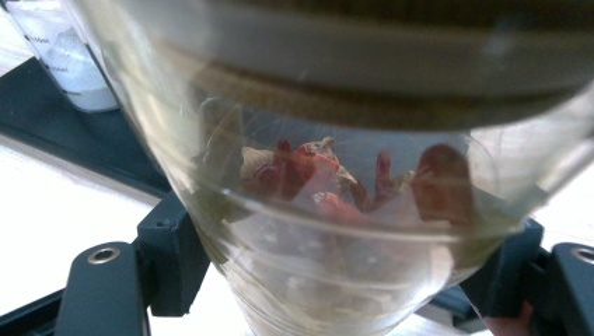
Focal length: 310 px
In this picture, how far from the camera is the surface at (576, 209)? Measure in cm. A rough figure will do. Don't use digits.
twenty-one centimetres
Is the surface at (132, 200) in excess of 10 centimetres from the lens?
yes
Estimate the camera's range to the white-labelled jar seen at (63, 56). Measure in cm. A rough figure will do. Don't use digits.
twenty centimetres
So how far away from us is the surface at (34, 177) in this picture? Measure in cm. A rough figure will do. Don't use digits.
twenty-one centimetres
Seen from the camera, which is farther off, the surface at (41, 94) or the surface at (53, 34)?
the surface at (41, 94)
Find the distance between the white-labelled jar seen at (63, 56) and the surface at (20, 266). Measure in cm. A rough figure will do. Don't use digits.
thirteen centimetres
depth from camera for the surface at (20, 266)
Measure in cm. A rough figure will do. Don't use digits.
eighteen centimetres
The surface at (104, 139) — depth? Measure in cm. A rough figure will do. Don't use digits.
twenty-two centimetres
